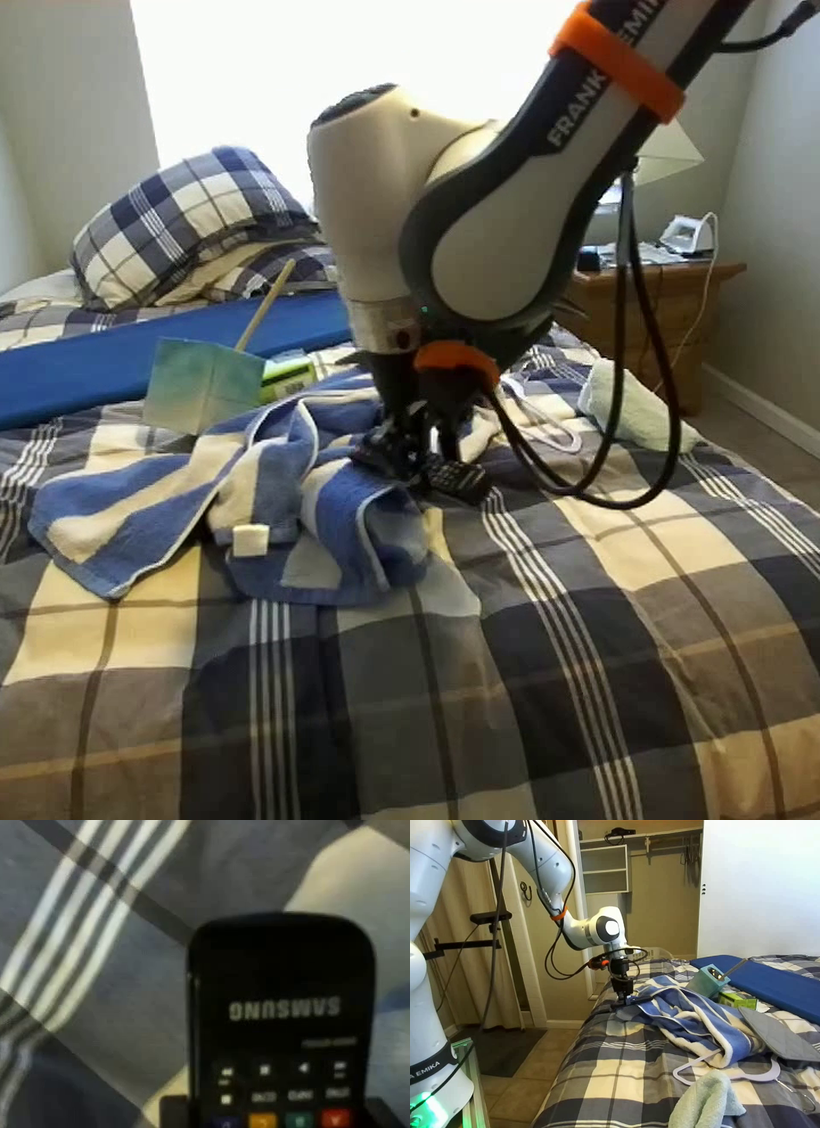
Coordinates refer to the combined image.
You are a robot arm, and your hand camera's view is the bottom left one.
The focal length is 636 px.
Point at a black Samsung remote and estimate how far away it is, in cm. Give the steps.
Location: (281, 1028)
Opposite edges: (189, 1091), (364, 1100)
Size in pixels = √((364 - 189)² + (1100 - 1091)²) = 175 px
Actual size ≈ 4.1 cm
Depth = focal length · actual size / size in pixels = 636 · 4.1 / 175 = 14.9 cm
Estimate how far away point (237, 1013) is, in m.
0.14
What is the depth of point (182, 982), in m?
0.28
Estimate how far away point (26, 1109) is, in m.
0.32
